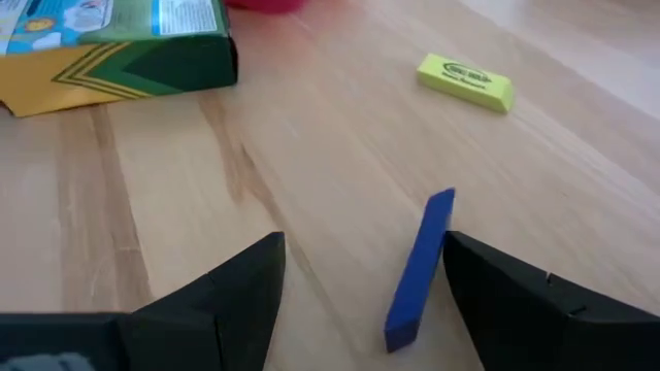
Query: In a depth image where larger numbers mean farther from the camera, which would have the larger value, the small blue eraser @ column 406, row 309 or the yellow eraser @ column 485, row 88? Answer in JSON.
Result: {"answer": "the yellow eraser"}
Query: If this photo were flipped horizontally, which side would the yellow eraser @ column 485, row 88 be on, right or left? Answer in JSON.
Result: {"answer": "left"}
Query: If someone wrongly assumed the small blue eraser @ column 406, row 309 and the yellow eraser @ column 485, row 88 were equally far from the camera, would they overestimate or underestimate how big the yellow eraser @ column 485, row 88 is compared with the small blue eraser @ column 406, row 309? Answer in JSON.
Result: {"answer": "underestimate"}
